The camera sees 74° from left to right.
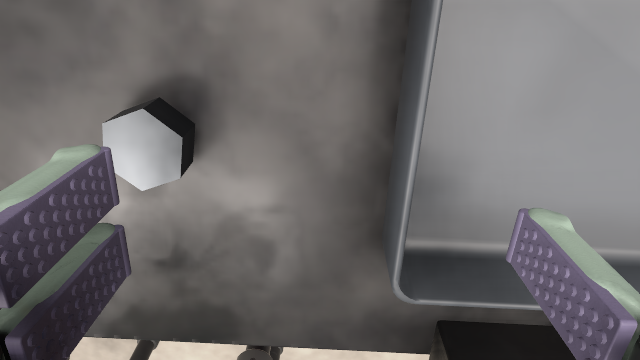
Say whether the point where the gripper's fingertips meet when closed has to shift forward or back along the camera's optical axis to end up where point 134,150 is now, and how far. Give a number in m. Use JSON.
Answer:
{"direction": "forward", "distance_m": 0.020}

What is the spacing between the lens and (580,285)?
0.323 ft

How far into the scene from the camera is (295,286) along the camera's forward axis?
19.6 cm

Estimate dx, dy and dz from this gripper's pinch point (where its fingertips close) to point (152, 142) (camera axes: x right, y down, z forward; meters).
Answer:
(-0.058, -0.027, 0.018)

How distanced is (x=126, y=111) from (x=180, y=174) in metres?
0.030

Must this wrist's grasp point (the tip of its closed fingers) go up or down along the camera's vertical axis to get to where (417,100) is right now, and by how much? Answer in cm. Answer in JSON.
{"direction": "up", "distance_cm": 3.6}

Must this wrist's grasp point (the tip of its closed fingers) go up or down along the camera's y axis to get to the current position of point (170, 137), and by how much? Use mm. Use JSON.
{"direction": "up", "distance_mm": 28}

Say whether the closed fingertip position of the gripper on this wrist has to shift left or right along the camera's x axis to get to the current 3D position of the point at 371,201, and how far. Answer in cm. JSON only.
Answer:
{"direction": "right", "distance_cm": 2.2}

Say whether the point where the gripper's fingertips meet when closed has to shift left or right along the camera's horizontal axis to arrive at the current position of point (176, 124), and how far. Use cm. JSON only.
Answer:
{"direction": "left", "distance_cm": 5.1}

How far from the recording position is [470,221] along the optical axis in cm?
17.6

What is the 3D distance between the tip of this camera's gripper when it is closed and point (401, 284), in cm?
4.7

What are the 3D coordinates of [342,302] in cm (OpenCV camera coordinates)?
(1.1, 5.7, 20.0)

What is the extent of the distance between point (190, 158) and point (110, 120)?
31 millimetres

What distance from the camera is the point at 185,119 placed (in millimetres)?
161

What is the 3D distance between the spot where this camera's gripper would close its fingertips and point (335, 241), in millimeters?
55

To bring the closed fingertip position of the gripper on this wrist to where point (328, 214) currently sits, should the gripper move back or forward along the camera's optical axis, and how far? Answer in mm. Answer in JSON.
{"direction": "forward", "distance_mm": 48}

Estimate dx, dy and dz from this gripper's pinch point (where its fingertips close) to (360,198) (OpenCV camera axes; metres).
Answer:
(0.018, -0.006, 0.044)

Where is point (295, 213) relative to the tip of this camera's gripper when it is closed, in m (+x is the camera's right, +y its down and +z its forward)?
(-0.010, 0.001, 0.048)

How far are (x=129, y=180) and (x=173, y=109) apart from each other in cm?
3.1

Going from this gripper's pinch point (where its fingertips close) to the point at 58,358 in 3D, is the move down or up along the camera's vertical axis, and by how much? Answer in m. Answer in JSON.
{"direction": "down", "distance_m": 0.030}
